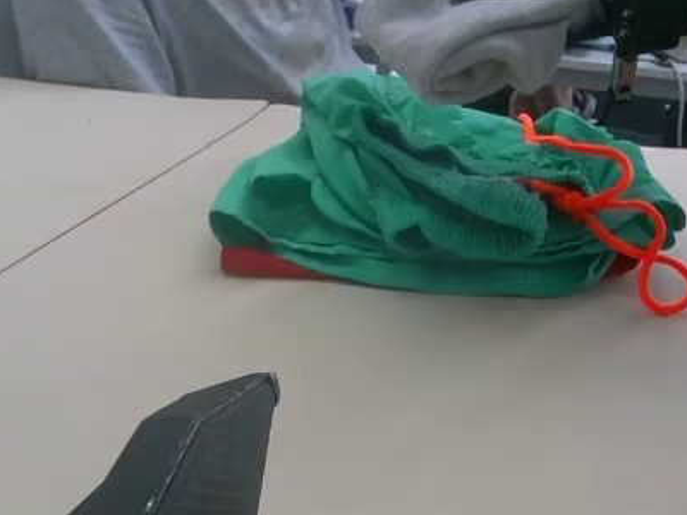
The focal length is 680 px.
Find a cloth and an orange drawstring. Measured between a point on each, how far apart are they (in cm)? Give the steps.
Cloth: pixel (394, 191), depth ≈ 35.3 cm
Orange drawstring: pixel (581, 205), depth ≈ 35.0 cm
Offset across the image ≈ 9.7 cm
Depth offset = 35.3 - 35.0 = 0.3 cm
Total distance = √(offset across the image² + depth offset²) = √(9.7² + 0.3²) = 9.7 cm
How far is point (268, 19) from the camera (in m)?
0.787
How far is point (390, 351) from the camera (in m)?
0.317
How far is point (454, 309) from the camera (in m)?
0.355
